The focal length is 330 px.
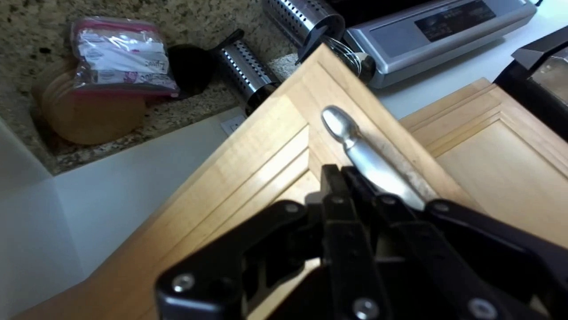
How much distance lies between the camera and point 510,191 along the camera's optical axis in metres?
0.490

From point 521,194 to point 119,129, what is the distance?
0.772 meters

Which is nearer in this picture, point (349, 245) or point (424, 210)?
point (349, 245)

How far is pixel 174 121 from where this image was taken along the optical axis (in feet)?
2.685

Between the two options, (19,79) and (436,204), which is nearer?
(436,204)

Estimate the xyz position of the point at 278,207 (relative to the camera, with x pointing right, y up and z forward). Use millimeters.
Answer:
(-3, -17, 120)

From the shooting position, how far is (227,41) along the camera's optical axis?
78.1 cm

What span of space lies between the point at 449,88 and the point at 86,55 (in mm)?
971

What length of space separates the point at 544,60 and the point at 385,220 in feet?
2.007

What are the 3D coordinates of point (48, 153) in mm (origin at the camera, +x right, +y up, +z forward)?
(-494, 16, 678)

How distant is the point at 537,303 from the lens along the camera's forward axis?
0.091m

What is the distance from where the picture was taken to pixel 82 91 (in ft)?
1.951

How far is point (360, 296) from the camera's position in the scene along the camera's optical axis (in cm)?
7.2

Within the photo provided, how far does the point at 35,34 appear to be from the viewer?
559mm

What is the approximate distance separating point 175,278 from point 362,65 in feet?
2.559

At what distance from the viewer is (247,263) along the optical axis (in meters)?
0.097

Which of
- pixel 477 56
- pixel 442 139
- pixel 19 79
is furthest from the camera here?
pixel 477 56

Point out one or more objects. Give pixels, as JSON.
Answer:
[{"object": "silver handle", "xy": [377, 165]}]
